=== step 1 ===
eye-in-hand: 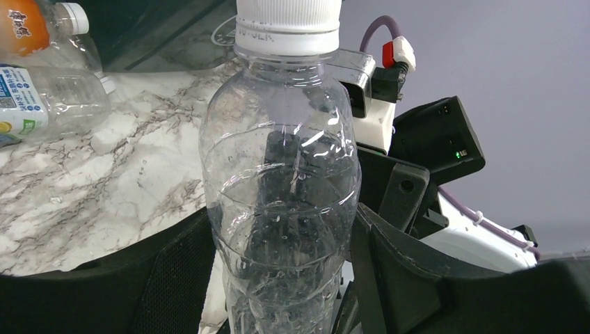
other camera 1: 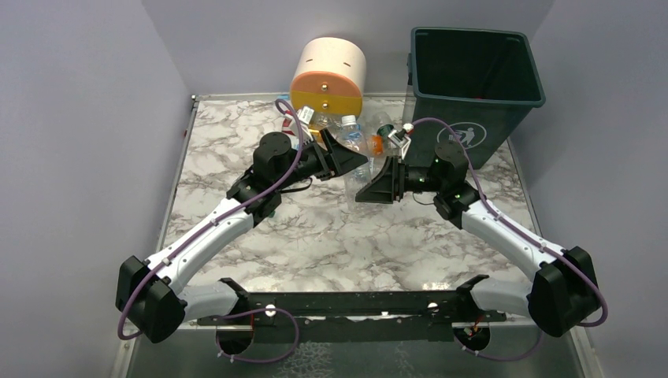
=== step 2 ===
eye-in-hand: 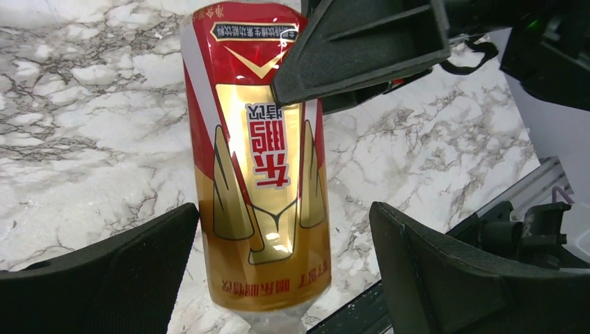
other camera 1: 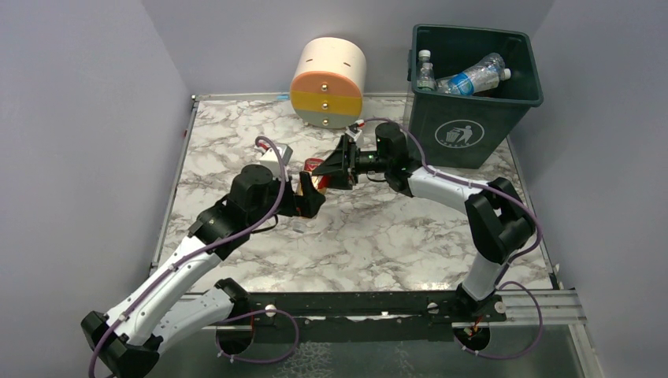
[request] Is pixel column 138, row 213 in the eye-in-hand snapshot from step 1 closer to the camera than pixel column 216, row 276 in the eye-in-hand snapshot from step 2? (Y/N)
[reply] N.
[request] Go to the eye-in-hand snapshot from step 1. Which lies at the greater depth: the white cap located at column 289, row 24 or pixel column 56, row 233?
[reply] Pixel column 56, row 233.
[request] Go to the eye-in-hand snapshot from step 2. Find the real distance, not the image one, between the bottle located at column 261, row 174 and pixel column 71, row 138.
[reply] Around 10.8 inches.
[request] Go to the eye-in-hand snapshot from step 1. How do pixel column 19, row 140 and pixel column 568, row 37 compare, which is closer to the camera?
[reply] Pixel column 19, row 140.
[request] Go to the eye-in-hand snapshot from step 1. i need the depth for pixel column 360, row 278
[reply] Around 4.7 inches.
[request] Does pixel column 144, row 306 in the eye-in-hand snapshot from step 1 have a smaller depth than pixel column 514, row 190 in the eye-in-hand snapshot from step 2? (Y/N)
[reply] Y.
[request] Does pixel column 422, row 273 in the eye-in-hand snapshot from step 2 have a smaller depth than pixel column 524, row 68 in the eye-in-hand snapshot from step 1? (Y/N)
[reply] Y.
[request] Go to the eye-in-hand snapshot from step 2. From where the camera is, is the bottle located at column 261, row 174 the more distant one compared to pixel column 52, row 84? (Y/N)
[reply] N.
